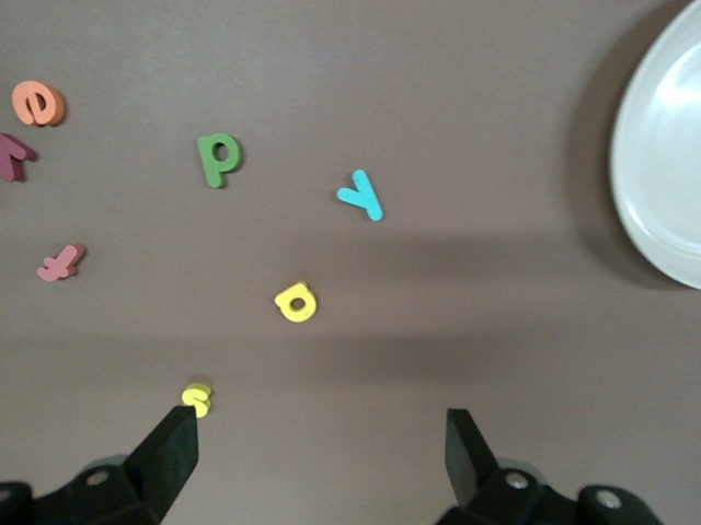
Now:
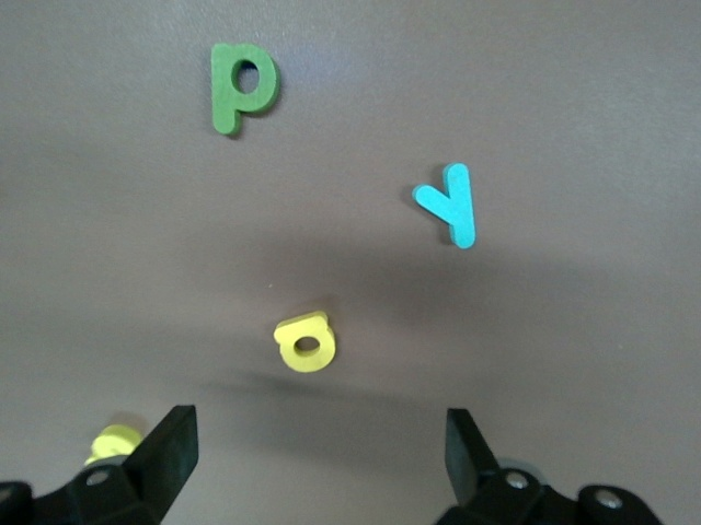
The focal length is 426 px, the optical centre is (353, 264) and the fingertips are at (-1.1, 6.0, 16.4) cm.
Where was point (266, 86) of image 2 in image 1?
[233, 154]
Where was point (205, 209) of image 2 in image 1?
[216, 234]
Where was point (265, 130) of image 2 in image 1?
[240, 179]
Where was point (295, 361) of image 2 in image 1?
[292, 315]
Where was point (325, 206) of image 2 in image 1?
[287, 215]
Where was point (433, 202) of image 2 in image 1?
[349, 197]
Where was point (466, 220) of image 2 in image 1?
[373, 203]
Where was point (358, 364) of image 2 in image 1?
[334, 311]
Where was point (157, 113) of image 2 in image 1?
[174, 184]
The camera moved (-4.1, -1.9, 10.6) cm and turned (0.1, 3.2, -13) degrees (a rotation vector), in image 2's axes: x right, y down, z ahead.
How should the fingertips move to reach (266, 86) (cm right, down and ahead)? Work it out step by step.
In image 1: (233, 154)
Lens distortion: small
With the camera's turn undone = (233, 154) rotated by (-0.1, -3.2, 13) degrees = (236, 126)
Disparity in y = 126 - 86 = 40 px
Pixels from centre = 126 - 264 = -138 px
Depth = (focal length * move down - pixels from centre * move ahead) / disparity = (426 * (-1.9) - (-138) * 10.6) / 40 = (-809.4 - (-1462.8)) / 40 = 653.4 / 40 = 16.3 cm
Right of the camera = (x - centre x) * depth / focal length = (266 - 353) * 16.3 / 426 = -3.3 cm
Down from the camera = (y - centre y) * depth / focal length = (86 - 264) * 16.3 / 426 = -6.8 cm
From the fingertips = (right, down, depth) - fingertips = (-3.3, -6.8, 16.3) - (-1.1, 6.0, 16.4) = (-2.2, -12.8, -0.1) cm
Between the fingers? no
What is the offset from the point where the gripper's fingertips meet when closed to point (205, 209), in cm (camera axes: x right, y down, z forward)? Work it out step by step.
In image 1: (216, 234)
Lens distortion: small
With the camera's turn undone = (216, 234) rotated by (-0.1, -3.2, 13) degrees = (200, 201)
Disparity in y = 201 - 209 = -8 px, too small to triangulate
Depth by eye: about 17.8 cm
Right of the camera = (x - centre x) * depth / focal length = (205 - 353) * 17.8 / 426 = -6.2 cm
Down from the camera = (y - centre y) * depth / focal length = (209 - 264) * 17.8 / 426 = -2.3 cm
From the fingertips = (right, down, depth) - fingertips = (-6.2, -2.3, 17.8) - (-1.1, 6.0, 16.4) = (-5.1, -8.3, 1.4) cm
Between the fingers? no
